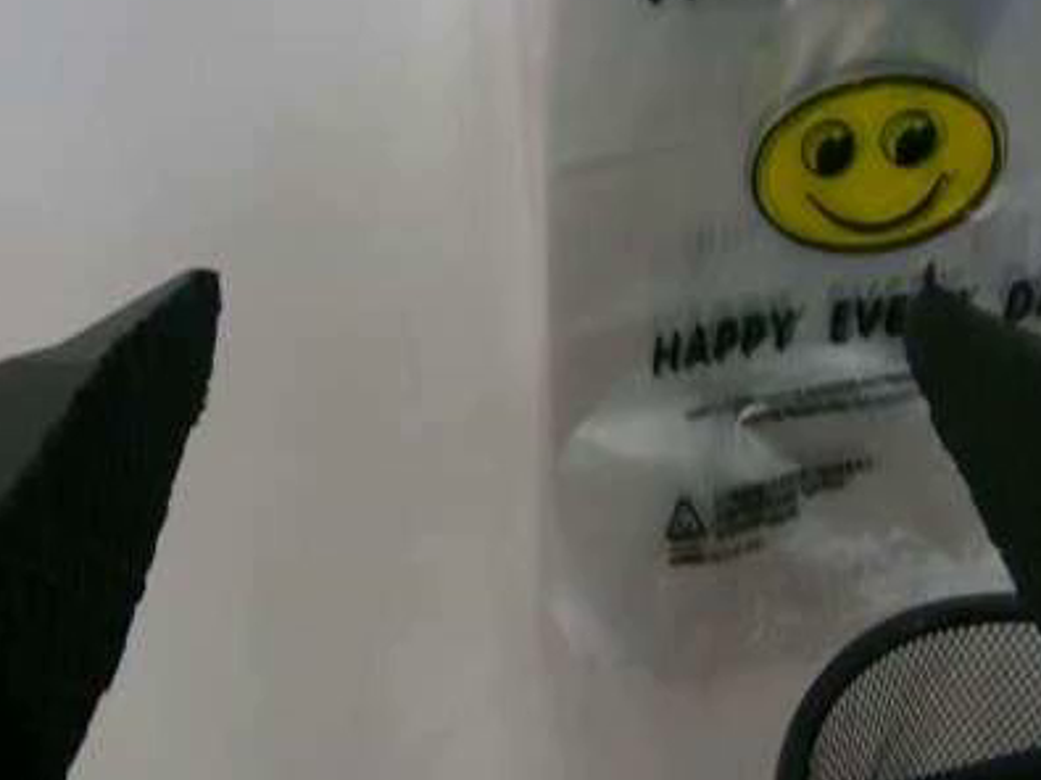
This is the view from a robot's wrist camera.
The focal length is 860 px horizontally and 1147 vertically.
(1) At what distance from the camera does the yellow smiley appear?
Solution: around 38.5 centimeters
(2) Can you estimate how long the yellow smiley is?
Solution: around 11.4 centimeters
